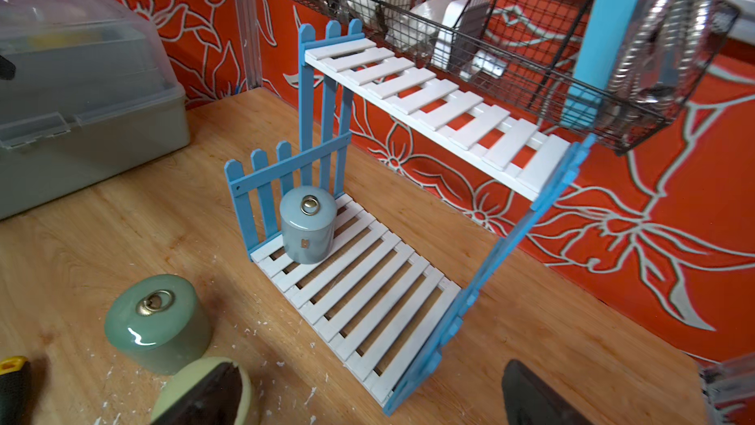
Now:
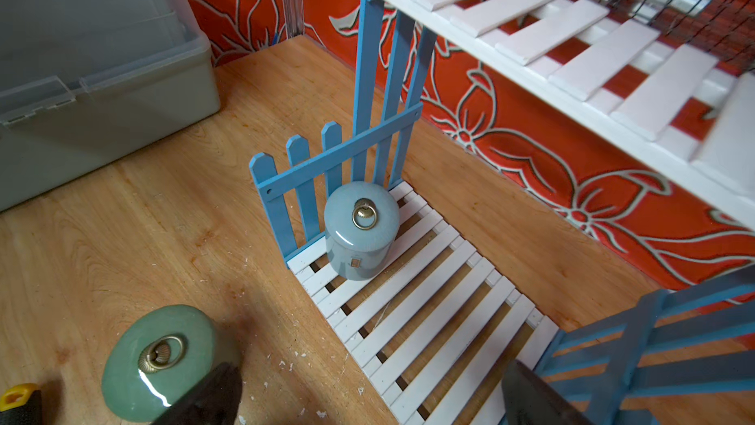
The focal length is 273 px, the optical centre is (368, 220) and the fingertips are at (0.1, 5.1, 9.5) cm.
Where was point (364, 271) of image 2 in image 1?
[313, 257]
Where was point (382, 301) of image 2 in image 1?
[327, 278]
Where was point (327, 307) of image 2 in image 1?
[284, 285]
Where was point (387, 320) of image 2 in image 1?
[331, 292]
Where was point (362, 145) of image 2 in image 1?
[307, 159]
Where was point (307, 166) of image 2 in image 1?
[266, 171]
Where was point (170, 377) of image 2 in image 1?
[163, 318]
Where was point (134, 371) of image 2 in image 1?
[132, 315]
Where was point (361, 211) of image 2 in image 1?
[307, 203]
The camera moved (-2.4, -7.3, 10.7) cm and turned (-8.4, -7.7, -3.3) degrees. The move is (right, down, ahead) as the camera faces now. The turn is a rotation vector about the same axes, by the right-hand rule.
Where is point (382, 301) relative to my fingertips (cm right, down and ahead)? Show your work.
Same point in image 1: (327, 278)
Lens distortion: small
With the camera's turn undone = (327, 278) rotated by (8.4, 7.7, 3.3) degrees = (362, 235)
Parallax in y = 235 - 301 = -66 px
Pixels from centre = 235 - 220 = 15 px
Depth = (focal length × move down - pixels from centre × move ahead) / parallax = (273 × (-7.3) - 15 × 10.7) / (-66) = (-1992.9 - 160.5) / (-66) = -2153.4 / (-66) = 32.6 cm
Right of the camera ≈ 1.6 cm
Down from the camera ≈ 9.0 cm
From the fingertips = (right, down, depth) - fingertips = (1.6, 9.0, 32.6) - (0.1, 5.1, 9.5) = (1.5, 3.9, 23.1) cm
If I closed now, would that point be between the fingertips? no
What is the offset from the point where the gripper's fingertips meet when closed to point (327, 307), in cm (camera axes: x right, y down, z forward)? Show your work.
Same point in image 1: (284, 285)
Lens distortion: small
With the camera's turn undone = (284, 285) rotated by (8.4, 7.7, 3.3) degrees = (322, 239)
Parallax in y = 239 - 307 = -68 px
Pixels from centre = 239 - 220 = 19 px
Depth = (focal length × move down - pixels from centre × move ahead) / parallax = (273 × (-7.3) - 19 × 10.7) / (-68) = (-1992.9 - 203.3) / (-68) = -2196.2 / (-68) = 32.3 cm
Right of the camera ≈ -4.9 cm
Down from the camera ≈ 9.6 cm
From the fingertips = (right, down, depth) - fingertips = (-4.9, 9.6, 32.3) - (0.1, 5.1, 9.5) = (-5.0, 4.5, 22.8) cm
If I closed now, would that point be between the fingertips? no
